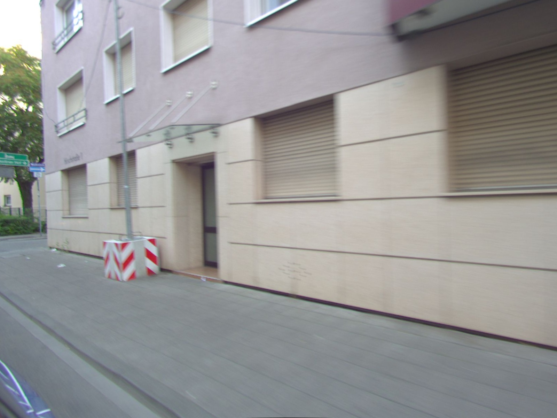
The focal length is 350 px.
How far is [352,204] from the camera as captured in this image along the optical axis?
14.2 feet

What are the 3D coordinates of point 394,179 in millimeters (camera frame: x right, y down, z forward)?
(1335, -327, 3925)

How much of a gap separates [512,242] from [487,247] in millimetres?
218

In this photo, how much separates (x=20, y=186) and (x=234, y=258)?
2771 centimetres

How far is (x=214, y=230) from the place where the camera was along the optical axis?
24.0 feet

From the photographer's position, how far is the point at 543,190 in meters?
3.01

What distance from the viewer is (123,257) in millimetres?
6951

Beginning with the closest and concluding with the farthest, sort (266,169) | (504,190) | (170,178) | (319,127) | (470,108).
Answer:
(504,190)
(470,108)
(319,127)
(266,169)
(170,178)

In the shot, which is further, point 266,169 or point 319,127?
point 266,169

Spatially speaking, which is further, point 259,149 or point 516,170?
point 259,149

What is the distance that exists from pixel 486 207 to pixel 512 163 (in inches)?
21.2

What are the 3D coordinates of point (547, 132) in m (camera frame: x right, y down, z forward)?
(2.55, -0.71, 3.19)

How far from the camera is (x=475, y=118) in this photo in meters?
3.60

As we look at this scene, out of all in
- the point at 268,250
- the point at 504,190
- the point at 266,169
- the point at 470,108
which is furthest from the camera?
the point at 266,169

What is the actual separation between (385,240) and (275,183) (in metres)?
2.16

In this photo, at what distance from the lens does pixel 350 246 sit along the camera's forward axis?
4348 mm

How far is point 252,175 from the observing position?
5582 mm

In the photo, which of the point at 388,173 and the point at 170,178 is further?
the point at 170,178

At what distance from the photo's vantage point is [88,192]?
36.7 feet

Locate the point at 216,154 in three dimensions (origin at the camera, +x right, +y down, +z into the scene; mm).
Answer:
(-1172, -986, 6570)

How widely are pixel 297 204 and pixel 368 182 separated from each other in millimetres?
1159

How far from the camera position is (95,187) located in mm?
10142

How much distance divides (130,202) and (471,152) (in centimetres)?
651
